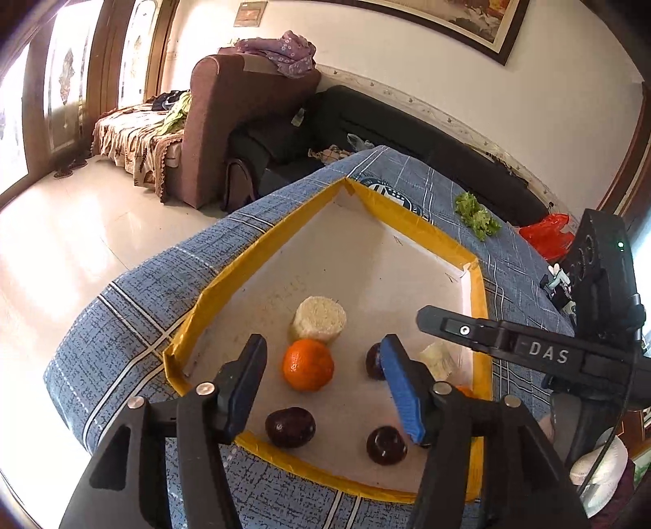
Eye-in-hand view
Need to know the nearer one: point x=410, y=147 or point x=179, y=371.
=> Point x=179, y=371, I think.
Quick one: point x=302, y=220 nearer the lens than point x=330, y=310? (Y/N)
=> N
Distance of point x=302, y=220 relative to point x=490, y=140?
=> 177.0 centimetres
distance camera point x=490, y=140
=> 126.4 centimetres from the camera.
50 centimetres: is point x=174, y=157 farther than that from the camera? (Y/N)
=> Y
